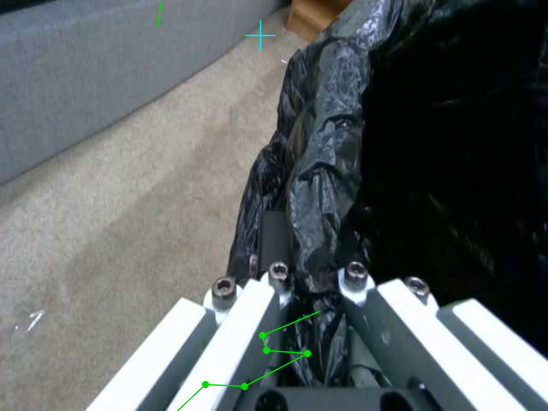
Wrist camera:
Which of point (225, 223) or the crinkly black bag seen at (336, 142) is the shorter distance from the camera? crinkly black bag seen at (336, 142)
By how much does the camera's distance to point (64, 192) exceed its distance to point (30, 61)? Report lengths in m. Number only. 0.077
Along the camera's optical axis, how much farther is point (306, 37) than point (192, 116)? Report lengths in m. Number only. 0.390
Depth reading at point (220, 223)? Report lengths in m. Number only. 0.521
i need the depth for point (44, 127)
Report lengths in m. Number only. 0.432
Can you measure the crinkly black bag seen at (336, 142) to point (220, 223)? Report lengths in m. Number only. 0.423
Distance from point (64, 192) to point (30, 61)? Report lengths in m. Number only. 0.153
